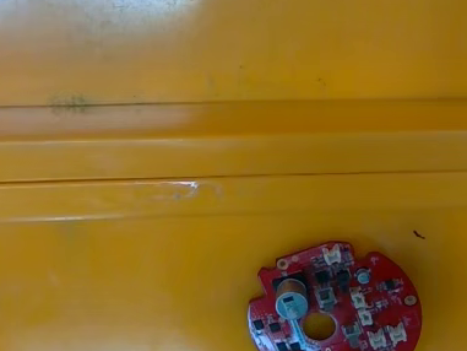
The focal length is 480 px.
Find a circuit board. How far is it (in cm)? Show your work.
Pixel: (335, 318)
Endpoints: (250, 302), (418, 340)
Apparent span = sqrt((418 - 250)^2 + (340 - 302)^2) = 172 px
True span ≈ 9.3 cm
Distance from the camera = focal length * true span / apparent span = 480 * 9.3 / 172 = 26.0 cm
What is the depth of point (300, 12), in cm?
22.1
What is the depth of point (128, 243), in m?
0.248
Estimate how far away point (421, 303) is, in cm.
26.6
